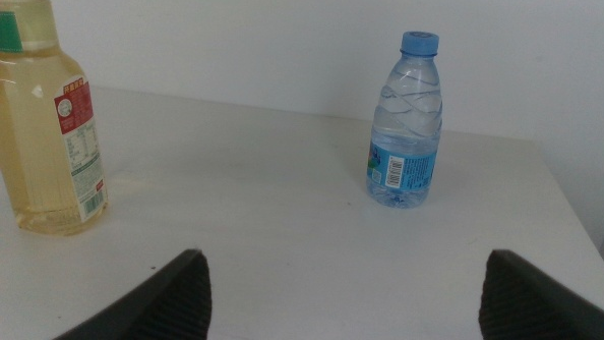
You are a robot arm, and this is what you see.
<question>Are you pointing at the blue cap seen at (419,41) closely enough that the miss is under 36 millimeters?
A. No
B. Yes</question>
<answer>A</answer>
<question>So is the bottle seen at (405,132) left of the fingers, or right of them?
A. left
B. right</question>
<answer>B</answer>
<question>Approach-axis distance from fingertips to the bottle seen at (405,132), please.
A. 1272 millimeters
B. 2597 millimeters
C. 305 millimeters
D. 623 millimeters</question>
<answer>C</answer>
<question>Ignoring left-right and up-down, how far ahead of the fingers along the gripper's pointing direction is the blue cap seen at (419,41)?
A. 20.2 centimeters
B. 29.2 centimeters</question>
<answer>B</answer>
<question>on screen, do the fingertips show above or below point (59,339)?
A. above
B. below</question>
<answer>A</answer>
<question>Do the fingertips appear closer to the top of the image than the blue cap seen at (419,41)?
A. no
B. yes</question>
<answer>A</answer>
